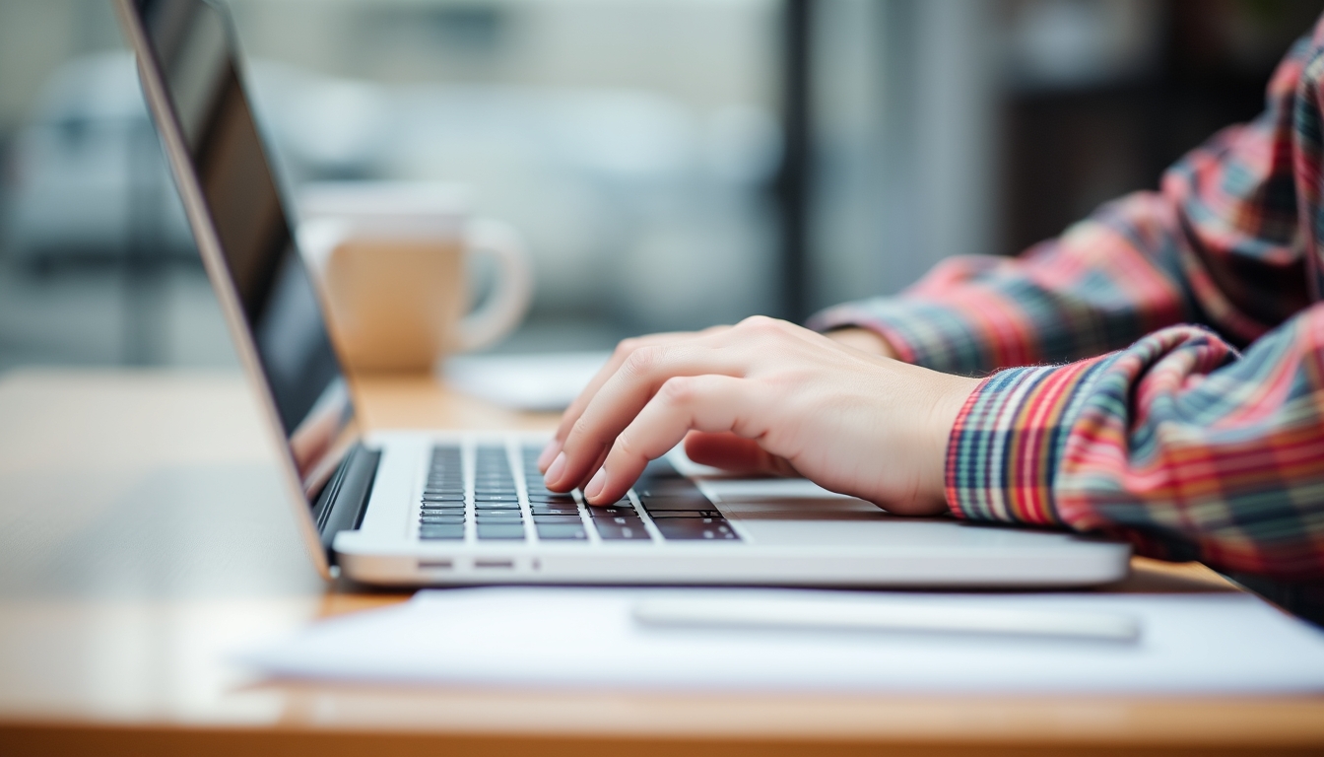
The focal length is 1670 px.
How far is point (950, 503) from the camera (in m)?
0.537
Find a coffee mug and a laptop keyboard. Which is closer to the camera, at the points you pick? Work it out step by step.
Coffee mug: at (408, 272), depth ≈ 89.7 cm
Laptop keyboard: at (557, 508), depth ≈ 53.9 cm
Comparison: 53.9 < 89.7
Closer: laptop keyboard
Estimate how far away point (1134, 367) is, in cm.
53.5
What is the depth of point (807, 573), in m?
0.488
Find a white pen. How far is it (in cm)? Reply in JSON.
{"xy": [885, 618], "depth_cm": 45.7}
